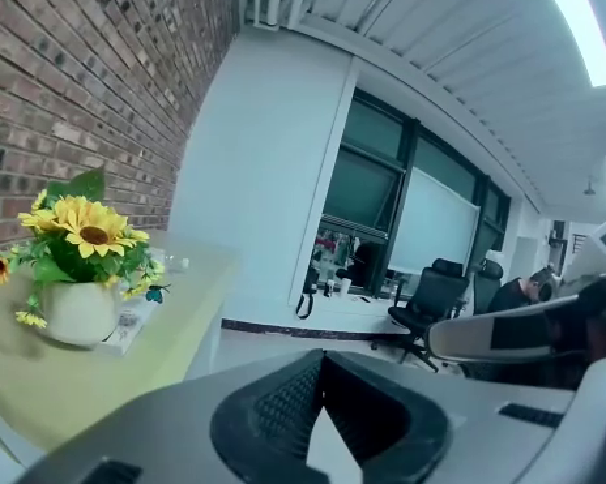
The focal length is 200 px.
In terms of depth, which comes first from the camera: the surface at x=204, y=187 or the surface at x=371, y=311? Answer in a sentence.
Of the surface at x=204, y=187 and the surface at x=371, y=311, the shallower in depth is the surface at x=204, y=187.
If I'm looking through this camera, how far away is the surface at x=179, y=193? Answer in a sentence.
In this image, the depth of the surface at x=179, y=193 is roughly 1.34 m.
How far apart are the surface at x=204, y=187 and the surface at x=179, y=193 in real space, point to point? Answer in a sentence.
The estimated distance from the surface at x=179, y=193 to the surface at x=204, y=187 is 0.19 m.
Quick one: depth of the surface at x=491, y=171? Answer in a sentence.
The surface at x=491, y=171 lies at roughly 2.22 m from the camera.
From where the camera stands, is the surface at x=243, y=236 or the surface at x=159, y=205 closer? Answer in a sentence.
In the comparison between the surface at x=243, y=236 and the surface at x=159, y=205, the closer to the camera is the surface at x=159, y=205.
